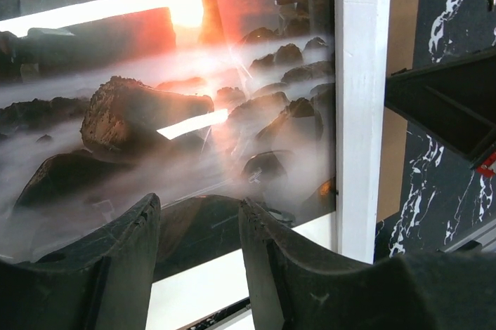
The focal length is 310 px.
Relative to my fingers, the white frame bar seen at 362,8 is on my right.
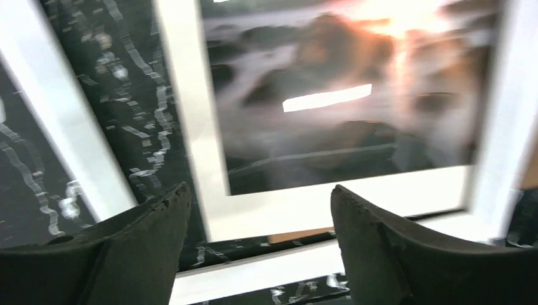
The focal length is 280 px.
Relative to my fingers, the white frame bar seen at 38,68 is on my left.
